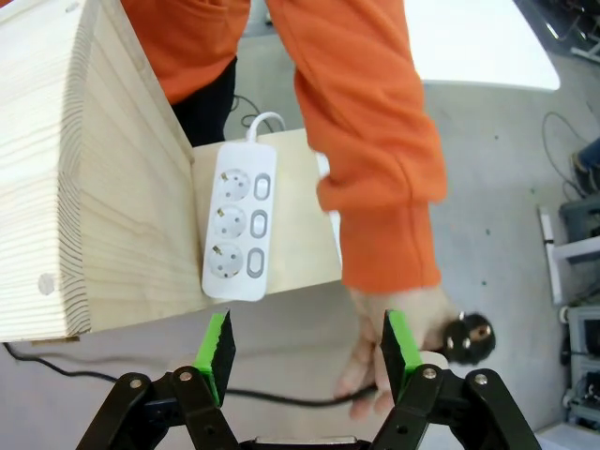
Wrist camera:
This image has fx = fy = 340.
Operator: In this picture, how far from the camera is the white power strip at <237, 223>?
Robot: roughly 36.3 cm
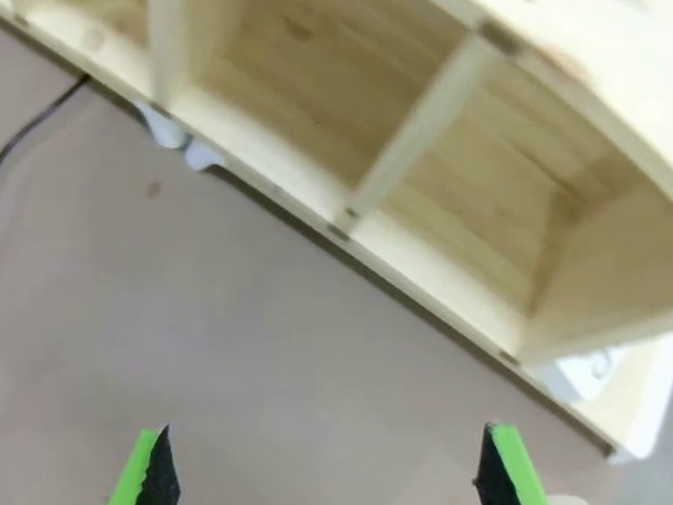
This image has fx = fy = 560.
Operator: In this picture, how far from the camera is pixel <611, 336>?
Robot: roughly 36.6 cm
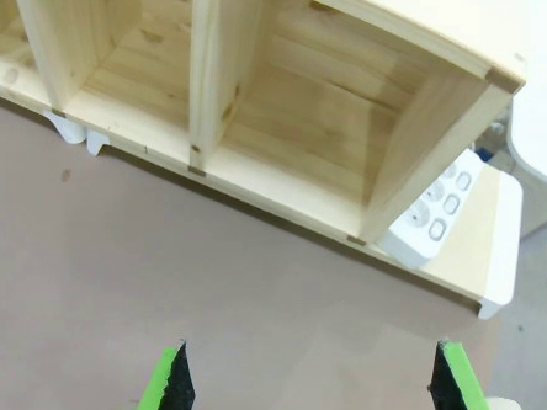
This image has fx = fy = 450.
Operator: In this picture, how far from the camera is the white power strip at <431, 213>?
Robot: roughly 47.8 cm
